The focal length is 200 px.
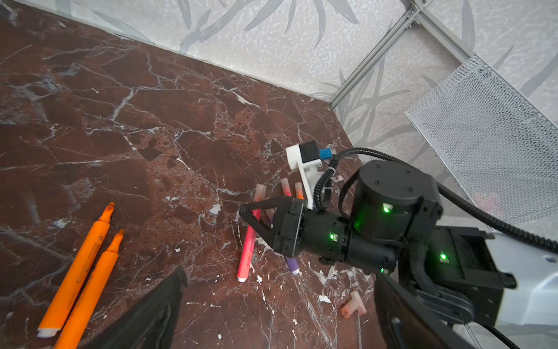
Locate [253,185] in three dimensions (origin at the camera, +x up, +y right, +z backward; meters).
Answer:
(-0.022, -0.048, -0.387)

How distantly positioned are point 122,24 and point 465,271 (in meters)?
0.661

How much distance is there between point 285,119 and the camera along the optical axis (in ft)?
1.869

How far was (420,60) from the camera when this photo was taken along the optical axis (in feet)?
2.058

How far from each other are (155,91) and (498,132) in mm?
801

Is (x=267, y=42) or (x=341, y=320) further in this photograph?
(x=267, y=42)

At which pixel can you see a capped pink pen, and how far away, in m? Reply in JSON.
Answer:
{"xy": [248, 247], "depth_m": 0.303}

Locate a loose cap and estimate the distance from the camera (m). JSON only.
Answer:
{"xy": [352, 305], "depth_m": 0.364}

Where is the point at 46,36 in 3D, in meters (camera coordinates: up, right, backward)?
(0.203, -0.367, -0.309)

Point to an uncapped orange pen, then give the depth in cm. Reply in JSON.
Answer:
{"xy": [78, 266], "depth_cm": 19.8}

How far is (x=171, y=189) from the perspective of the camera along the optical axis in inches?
11.73

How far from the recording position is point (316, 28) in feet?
1.890

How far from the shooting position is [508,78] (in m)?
0.490

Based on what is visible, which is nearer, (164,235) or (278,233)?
(278,233)

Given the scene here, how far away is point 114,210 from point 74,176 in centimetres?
6.2

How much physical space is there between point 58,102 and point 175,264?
268 mm

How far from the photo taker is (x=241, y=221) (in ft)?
1.098

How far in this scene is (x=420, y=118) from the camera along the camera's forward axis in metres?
0.579

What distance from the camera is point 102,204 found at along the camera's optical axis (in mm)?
244

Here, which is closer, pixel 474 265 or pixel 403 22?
pixel 474 265
